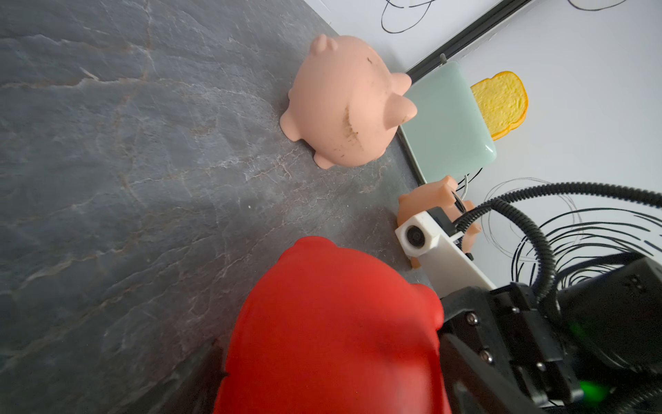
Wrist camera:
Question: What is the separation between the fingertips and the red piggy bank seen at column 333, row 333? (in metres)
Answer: 0.015 metres.

